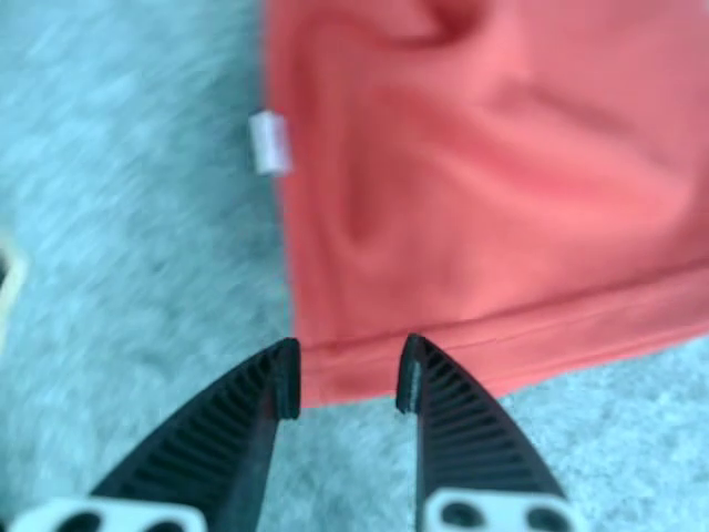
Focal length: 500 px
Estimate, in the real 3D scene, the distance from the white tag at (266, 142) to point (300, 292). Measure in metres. 0.046 meters.
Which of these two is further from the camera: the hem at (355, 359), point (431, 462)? The hem at (355, 359).
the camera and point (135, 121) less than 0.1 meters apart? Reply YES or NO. NO.
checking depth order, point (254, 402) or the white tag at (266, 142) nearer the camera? Point (254, 402).
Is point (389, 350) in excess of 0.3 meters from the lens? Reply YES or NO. NO.
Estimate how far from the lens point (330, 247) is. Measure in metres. 0.147 meters.
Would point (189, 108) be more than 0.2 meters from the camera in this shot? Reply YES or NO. NO.
